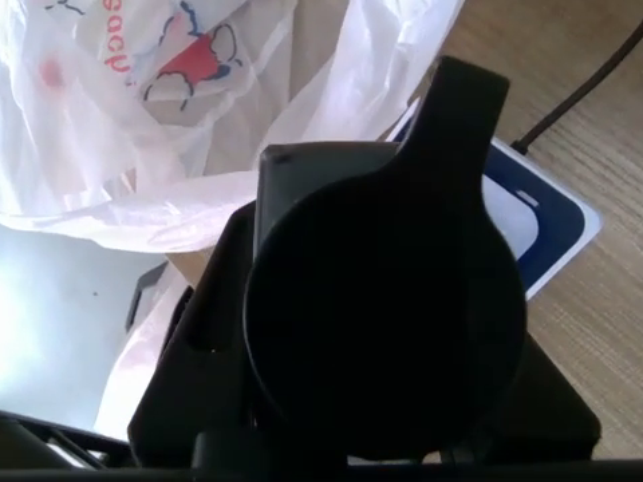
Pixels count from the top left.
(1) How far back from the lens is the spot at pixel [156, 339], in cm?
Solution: 100.0
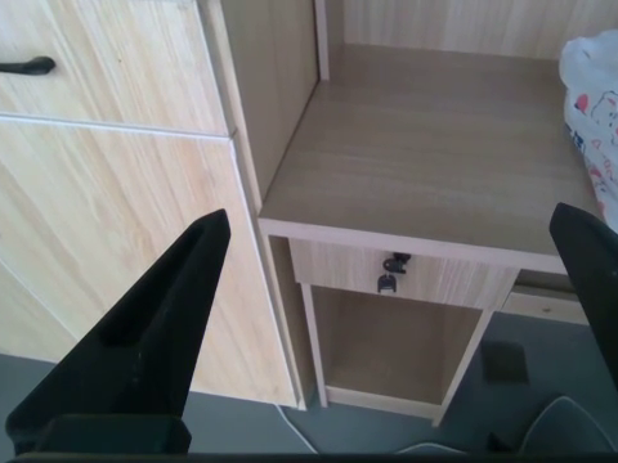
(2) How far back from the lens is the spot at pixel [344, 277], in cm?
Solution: 55.5
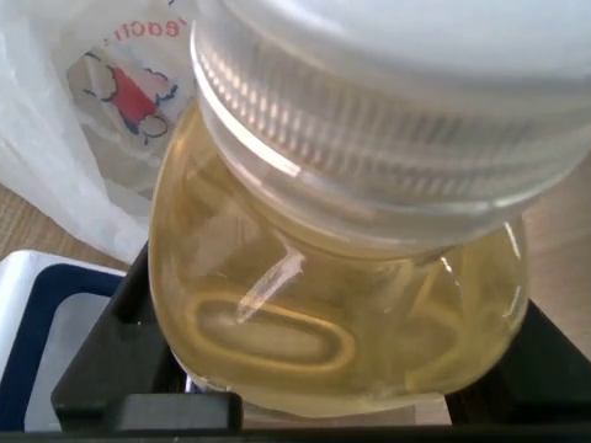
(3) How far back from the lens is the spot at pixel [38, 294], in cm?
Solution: 16.2
